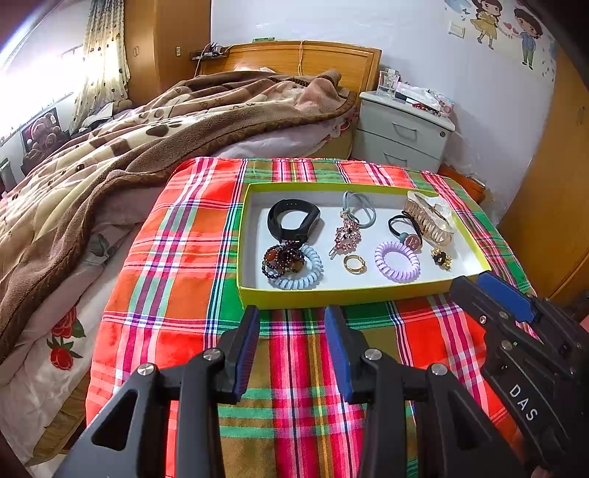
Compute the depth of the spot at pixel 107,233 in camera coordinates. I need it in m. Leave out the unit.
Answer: 0.318
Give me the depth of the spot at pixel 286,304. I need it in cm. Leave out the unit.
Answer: 18.0
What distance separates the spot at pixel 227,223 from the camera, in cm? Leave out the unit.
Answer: 25.7
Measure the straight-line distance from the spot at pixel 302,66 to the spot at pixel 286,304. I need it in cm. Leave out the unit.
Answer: 145.4
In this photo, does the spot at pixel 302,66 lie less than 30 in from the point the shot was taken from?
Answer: No
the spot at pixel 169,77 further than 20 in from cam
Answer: Yes
